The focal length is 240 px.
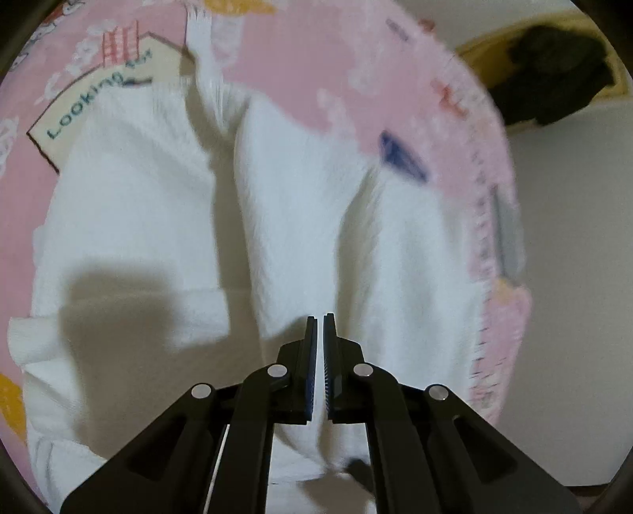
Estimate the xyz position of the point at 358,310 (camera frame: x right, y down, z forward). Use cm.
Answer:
(3.4, 4.2, 20.0)

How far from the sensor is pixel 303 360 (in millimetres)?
86

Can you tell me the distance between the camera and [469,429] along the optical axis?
4.8 cm

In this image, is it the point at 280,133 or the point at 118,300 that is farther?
the point at 280,133

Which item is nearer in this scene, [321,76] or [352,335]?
[352,335]

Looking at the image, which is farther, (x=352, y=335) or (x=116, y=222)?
(x=352, y=335)

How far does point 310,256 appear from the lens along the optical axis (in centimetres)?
17.8

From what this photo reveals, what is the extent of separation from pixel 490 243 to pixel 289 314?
1.702ft

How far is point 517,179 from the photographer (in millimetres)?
1377

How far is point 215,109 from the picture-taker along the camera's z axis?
0.498 feet

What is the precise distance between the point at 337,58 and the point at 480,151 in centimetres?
51.3

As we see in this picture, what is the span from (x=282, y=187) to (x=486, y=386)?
1.919 feet

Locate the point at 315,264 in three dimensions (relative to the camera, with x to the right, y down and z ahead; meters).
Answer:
(-0.003, 0.003, 0.181)

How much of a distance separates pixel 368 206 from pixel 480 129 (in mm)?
730

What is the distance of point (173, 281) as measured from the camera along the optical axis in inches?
5.46

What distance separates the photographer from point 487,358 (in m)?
0.40

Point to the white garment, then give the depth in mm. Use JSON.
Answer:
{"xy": [300, 221], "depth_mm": 174}

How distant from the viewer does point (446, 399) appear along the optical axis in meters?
0.06

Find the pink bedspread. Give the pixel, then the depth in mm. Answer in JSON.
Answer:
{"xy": [316, 75], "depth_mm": 237}
